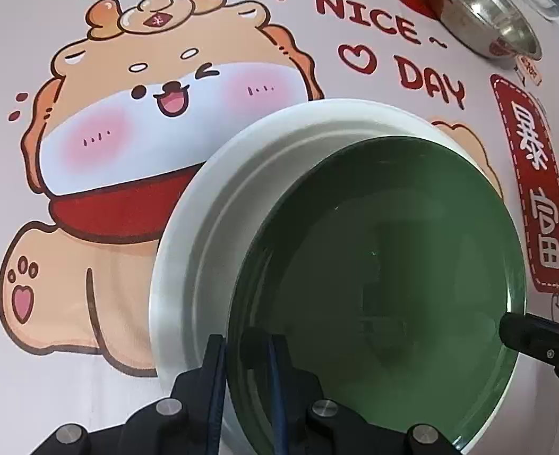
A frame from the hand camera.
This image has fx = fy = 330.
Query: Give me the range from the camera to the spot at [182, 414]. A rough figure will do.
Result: 7 centimeters
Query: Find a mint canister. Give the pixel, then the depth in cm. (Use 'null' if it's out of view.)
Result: null
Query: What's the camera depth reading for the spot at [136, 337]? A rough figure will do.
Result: 14 centimeters
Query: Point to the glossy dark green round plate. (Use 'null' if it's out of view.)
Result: [378, 275]
